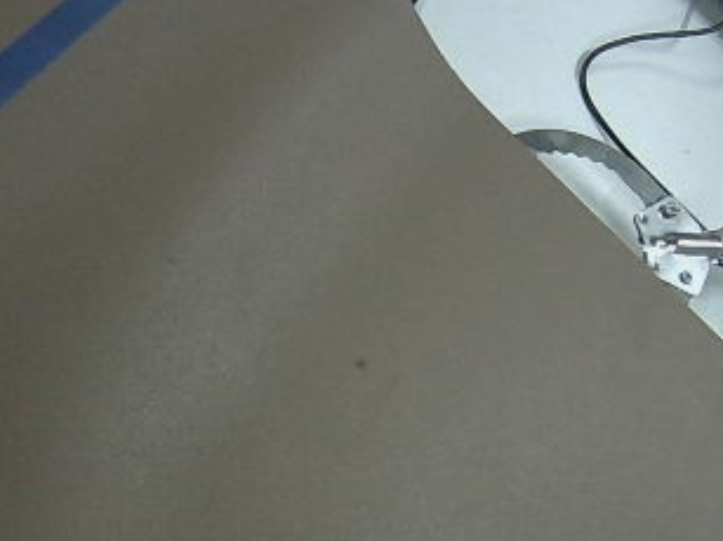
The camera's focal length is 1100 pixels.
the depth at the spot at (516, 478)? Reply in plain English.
The camera is 32.6 cm from the spot at (516, 478).
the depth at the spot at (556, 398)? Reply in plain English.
The camera is 34.7 cm from the spot at (556, 398).
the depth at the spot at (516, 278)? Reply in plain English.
The camera is 36.0 cm from the spot at (516, 278).
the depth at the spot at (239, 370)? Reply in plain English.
The camera is 29.2 cm from the spot at (239, 370).
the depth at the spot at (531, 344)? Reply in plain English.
The camera is 35.1 cm from the spot at (531, 344).
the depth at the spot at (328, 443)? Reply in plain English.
The camera is 29.7 cm from the spot at (328, 443).
